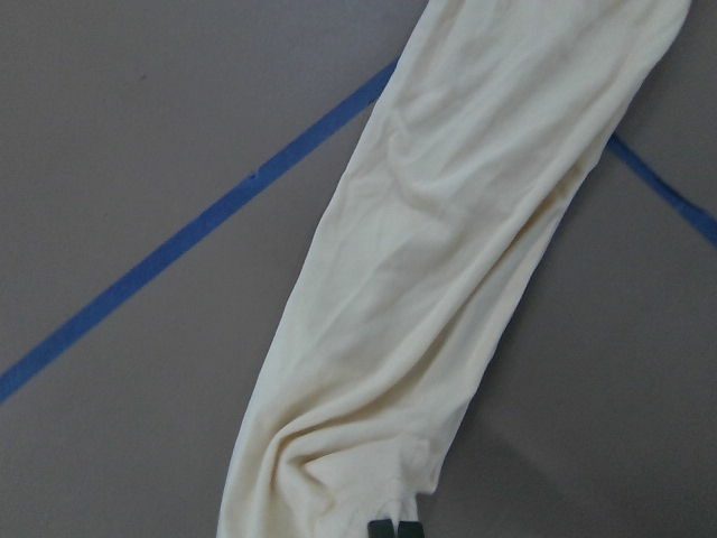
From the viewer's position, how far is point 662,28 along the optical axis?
250mm

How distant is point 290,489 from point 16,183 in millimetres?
188

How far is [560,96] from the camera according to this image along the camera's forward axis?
0.241 m

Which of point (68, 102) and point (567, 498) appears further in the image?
point (68, 102)

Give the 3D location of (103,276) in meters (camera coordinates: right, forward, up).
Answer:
(-0.113, 0.231, -0.002)

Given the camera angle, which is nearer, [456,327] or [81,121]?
[456,327]

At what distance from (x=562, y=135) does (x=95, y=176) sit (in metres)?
0.215

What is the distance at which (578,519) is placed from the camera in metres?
0.204

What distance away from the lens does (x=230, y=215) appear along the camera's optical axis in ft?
0.777

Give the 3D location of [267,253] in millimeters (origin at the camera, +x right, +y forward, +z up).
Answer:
(-41, 232, 8)

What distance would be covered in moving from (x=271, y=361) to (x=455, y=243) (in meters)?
0.091

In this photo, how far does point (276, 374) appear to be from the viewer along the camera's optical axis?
21.1 cm

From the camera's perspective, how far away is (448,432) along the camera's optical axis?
0.670 ft

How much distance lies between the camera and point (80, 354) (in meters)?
0.222

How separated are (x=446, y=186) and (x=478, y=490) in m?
0.127

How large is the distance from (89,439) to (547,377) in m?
0.191

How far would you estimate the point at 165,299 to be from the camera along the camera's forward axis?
22.8 centimetres

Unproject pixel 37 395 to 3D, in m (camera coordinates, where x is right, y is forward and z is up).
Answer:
(-0.135, 0.219, -0.052)

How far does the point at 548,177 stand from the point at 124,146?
0.194 m

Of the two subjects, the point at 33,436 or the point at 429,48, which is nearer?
the point at 33,436

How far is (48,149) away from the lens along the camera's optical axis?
0.246 m
